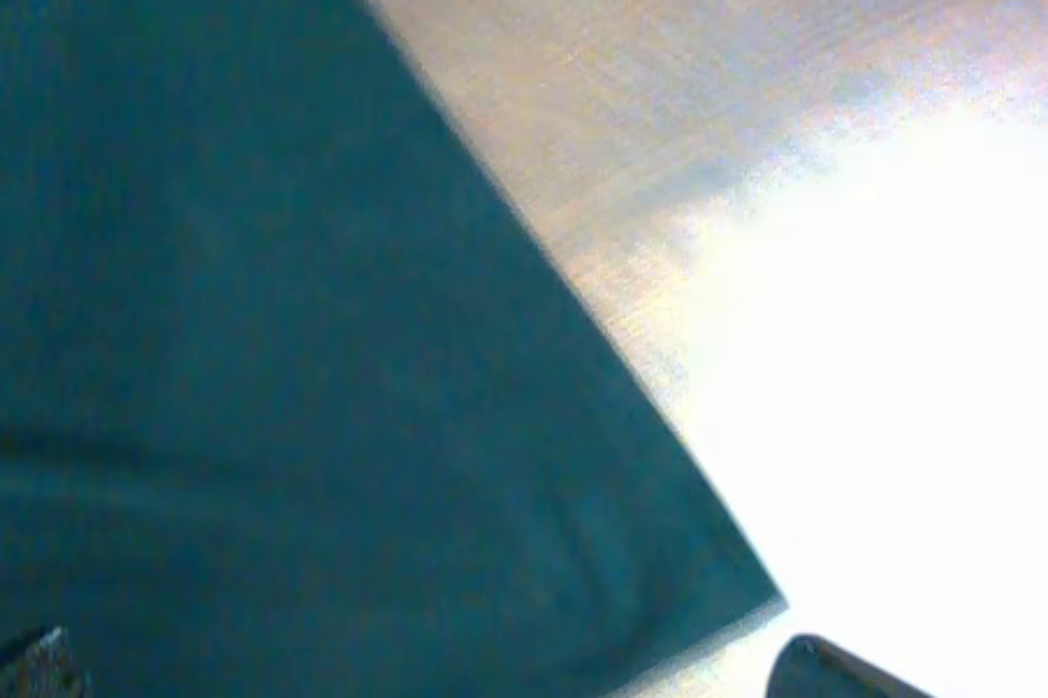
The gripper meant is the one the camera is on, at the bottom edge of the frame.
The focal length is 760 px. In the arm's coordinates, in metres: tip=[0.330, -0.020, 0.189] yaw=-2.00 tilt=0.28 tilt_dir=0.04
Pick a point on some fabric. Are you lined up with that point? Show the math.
Fabric: at (158, 376)
Where the gripper would land: (491, 392)
Offset right in the image ≈ -0.135 m
Offset up in the image ≈ 0.003 m
Image right, in the arm's axes = (cos(yaw), sin(yaw)) = (cos(-2.00), sin(-2.00)) = (-0.416, -0.909)
Image up, in the arm's axes = (-sin(yaw), cos(yaw)) = (0.909, -0.416)
Move = offset right · image right + offset up · image up = -0.135 · (-0.416, -0.909) + 0.003 · (0.909, -0.416) = (0.059, 0.121) m
Target = tip + move = (0.330, -0.020) + (0.059, 0.121) = (0.389, 0.101) m
Length of the move = √(0.059² + 0.121²) = 0.135 m
Lined up (within 0.02 m)? 0.135 ≥ 0.02, so no
